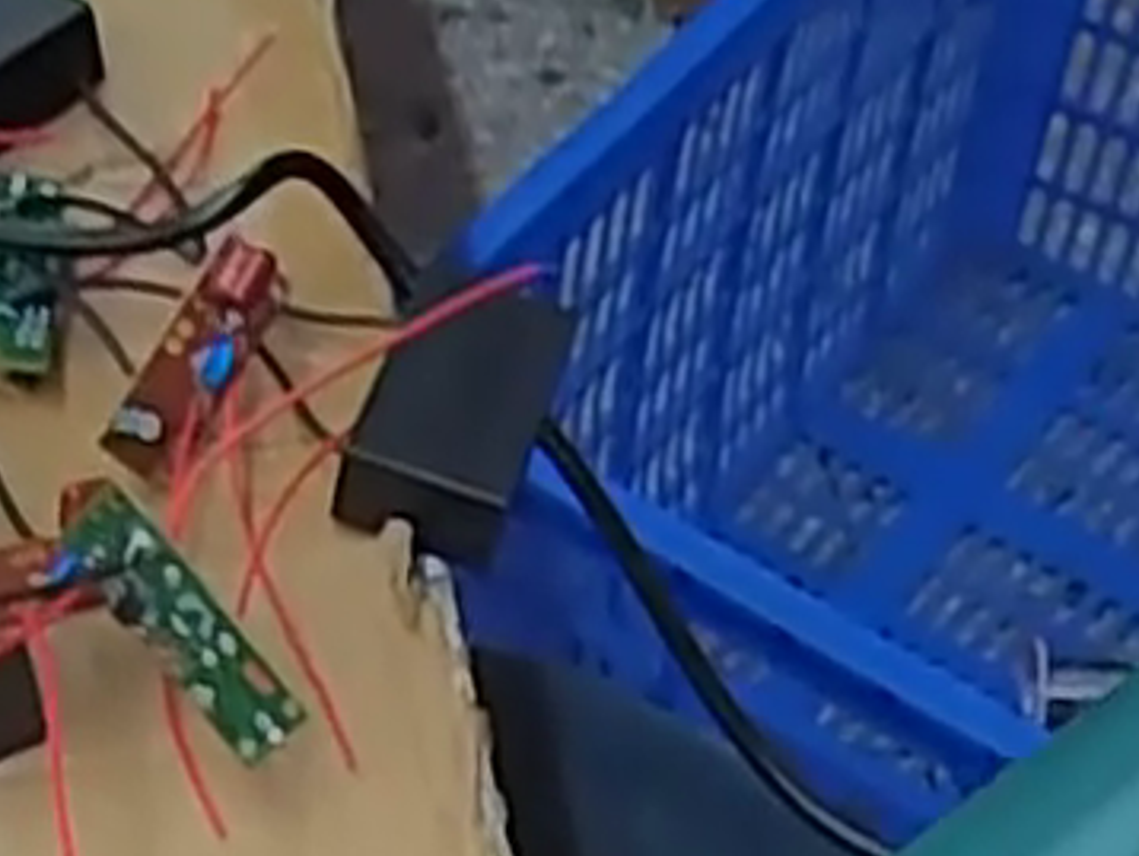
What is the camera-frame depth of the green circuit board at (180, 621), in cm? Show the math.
Opposite edges: (64, 496), (287, 743)
Actual size across the view: about 4.9 cm
Size in the image = sqrt((287 - 64)^2 + (743 - 496)^2) = 333 px
Focal length: about 2240 px
Distance = focal length * actual size / size in the image = 2240 * 4.9 / 333 = 33.0 cm
